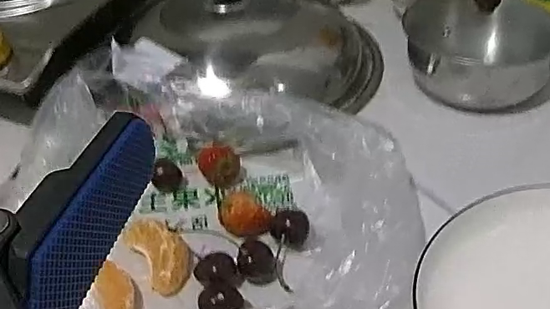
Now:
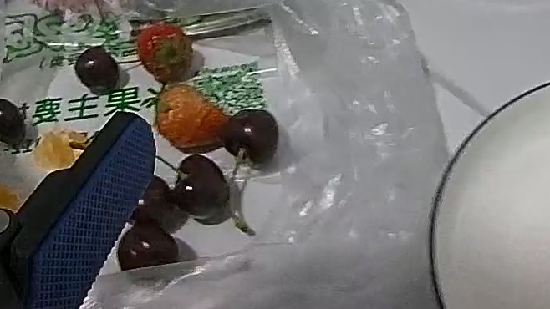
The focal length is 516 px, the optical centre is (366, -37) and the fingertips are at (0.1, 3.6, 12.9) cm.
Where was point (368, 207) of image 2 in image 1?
[373, 272]
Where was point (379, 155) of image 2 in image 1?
[380, 239]
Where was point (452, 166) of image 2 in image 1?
[428, 246]
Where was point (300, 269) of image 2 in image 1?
out of view
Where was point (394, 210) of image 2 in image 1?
[390, 273]
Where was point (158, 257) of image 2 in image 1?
[229, 306]
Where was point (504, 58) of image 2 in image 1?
[473, 174]
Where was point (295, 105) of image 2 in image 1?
[319, 206]
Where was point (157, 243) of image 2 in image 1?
[229, 295]
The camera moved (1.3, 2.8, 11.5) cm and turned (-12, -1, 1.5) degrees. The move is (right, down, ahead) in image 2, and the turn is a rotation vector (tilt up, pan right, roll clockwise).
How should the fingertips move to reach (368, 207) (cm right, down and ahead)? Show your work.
Match in image 1: (373, 272)
Lens distortion: too large to triangulate
Depth by eye ≈ 18.5 cm
Right of the camera ≈ 0.1 cm
Down from the camera ≈ 9.5 cm
Offset = (right, down, depth) - fingertips = (0.1, 9.5, 18.5) - (0.1, 3.6, 12.9) = (0.0, 5.9, 5.6) cm
Between the fingers? no
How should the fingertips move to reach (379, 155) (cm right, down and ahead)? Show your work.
Match in image 1: (380, 239)
Lens distortion: too large to triangulate
Depth by eye ≈ 19.5 cm
Right of the camera ≈ 0.5 cm
Down from the camera ≈ 7.7 cm
Offset = (right, down, depth) - fingertips = (0.5, 7.7, 19.5) - (0.1, 3.6, 12.9) = (0.4, 4.1, 6.6) cm
Between the fingers? no
